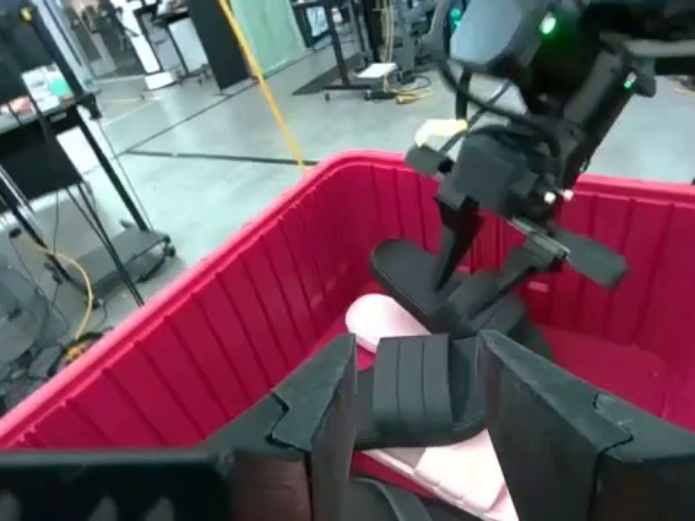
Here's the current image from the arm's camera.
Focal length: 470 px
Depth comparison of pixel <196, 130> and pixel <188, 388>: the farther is pixel <196, 130>.
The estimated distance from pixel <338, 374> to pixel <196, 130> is 522.2cm.
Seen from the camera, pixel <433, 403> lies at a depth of 39.8cm.
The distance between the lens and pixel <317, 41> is 601.6cm.
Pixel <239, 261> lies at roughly 47.9cm from the camera.
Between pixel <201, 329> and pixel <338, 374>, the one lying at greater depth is pixel <201, 329>.
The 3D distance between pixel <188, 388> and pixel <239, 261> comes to 13.2cm.
